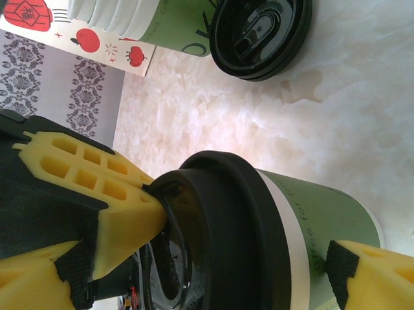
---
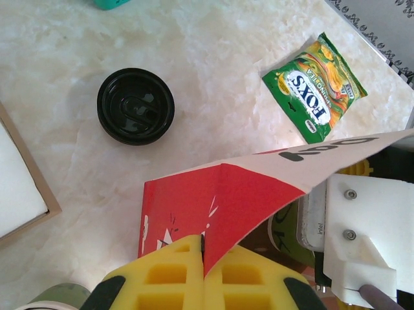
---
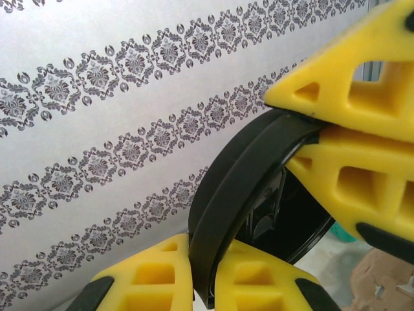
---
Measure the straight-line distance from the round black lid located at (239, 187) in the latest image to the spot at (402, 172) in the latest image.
0.03 metres
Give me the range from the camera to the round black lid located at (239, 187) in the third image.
0.06 metres
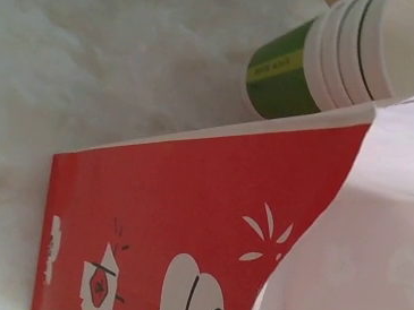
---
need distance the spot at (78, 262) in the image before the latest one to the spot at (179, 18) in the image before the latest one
0.46 metres
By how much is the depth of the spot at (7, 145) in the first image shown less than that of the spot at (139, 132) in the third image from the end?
0.22 metres
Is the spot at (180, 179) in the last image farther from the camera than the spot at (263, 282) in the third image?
yes
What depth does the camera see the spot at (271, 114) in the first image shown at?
0.23 metres
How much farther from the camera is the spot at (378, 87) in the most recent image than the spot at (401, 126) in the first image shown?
0.09 metres
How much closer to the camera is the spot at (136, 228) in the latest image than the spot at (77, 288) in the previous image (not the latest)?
0.34 metres
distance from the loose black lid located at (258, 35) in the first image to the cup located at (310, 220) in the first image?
0.18 metres
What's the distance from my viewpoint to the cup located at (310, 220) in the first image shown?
0.10 metres
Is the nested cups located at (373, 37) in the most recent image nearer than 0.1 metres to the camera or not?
no
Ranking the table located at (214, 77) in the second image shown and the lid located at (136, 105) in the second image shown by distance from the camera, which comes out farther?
the table
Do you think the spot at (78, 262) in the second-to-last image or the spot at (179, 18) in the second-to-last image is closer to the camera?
the spot at (179, 18) in the second-to-last image
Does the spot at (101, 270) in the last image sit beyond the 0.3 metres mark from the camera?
no
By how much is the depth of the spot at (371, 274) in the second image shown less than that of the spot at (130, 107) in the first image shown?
0.45 metres
